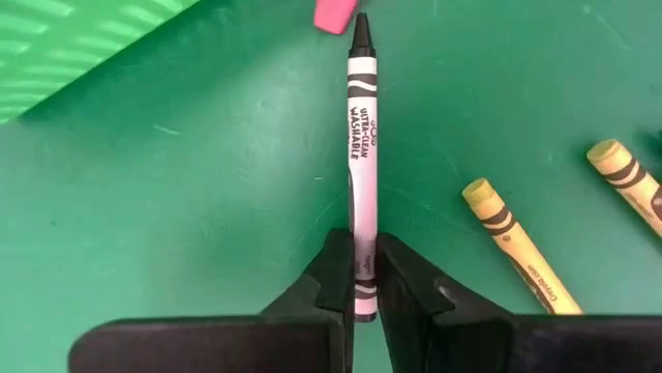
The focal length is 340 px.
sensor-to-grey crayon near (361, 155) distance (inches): 4
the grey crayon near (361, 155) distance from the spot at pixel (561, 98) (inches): 2
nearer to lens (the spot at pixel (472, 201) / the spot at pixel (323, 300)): spot at pixel (323, 300)
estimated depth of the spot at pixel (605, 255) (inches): 4
